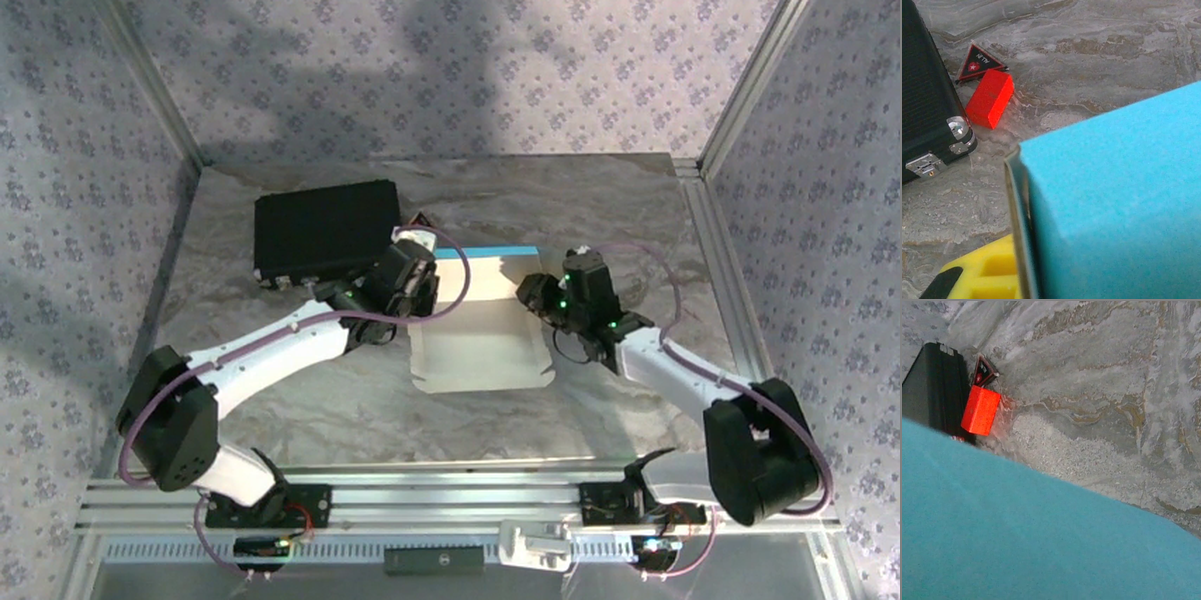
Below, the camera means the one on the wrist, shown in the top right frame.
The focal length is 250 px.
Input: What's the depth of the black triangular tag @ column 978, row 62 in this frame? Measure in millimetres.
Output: 310
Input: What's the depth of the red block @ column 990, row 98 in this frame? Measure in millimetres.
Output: 264
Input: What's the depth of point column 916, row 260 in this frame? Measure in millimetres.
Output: 228
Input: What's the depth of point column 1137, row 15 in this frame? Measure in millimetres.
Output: 357
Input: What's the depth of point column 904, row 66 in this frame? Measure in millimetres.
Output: 235
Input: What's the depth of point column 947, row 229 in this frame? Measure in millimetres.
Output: 240
